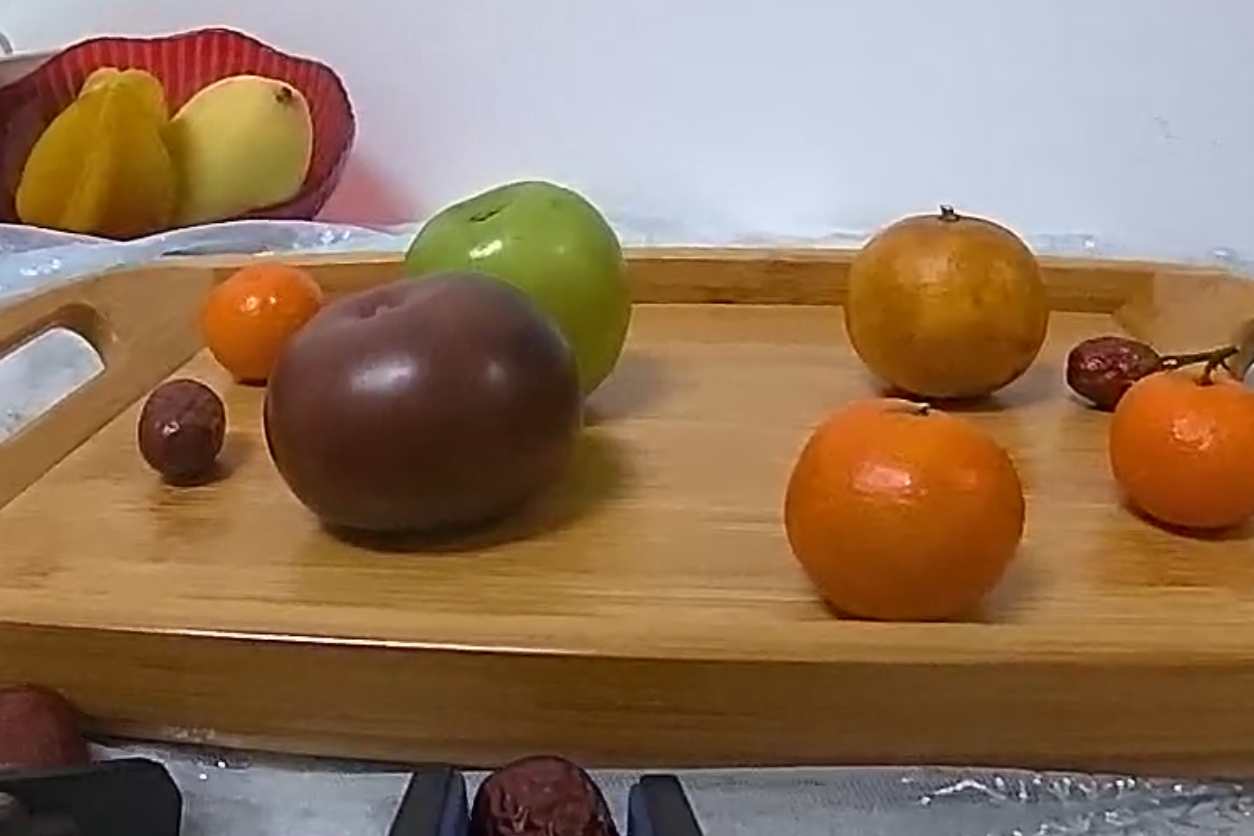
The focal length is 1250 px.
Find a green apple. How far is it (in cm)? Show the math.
Pixel: (531, 237)
Endpoints: (452, 206), (629, 325)
Size in the image = sqrt((629 - 452)^2 + (325 - 206)^2) = 213 px
True size: about 5.4 cm
Distance = focal length * true size / size in the image = 1250 * 5.4 / 213 = 31.7 cm
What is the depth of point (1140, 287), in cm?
38.3
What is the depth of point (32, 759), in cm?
17.6
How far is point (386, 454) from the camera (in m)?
0.245
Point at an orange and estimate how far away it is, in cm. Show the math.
Pixel: (903, 509)
Endpoints: (786, 494), (1021, 533)
Size in the image = sqrt((1021 - 786)^2 + (533 - 494)^2) = 238 px
True size: about 4.3 cm
Distance = focal length * true size / size in the image = 1250 * 4.3 / 238 = 22.6 cm
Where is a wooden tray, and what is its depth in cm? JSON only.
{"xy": [1194, 668], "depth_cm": 16.9}
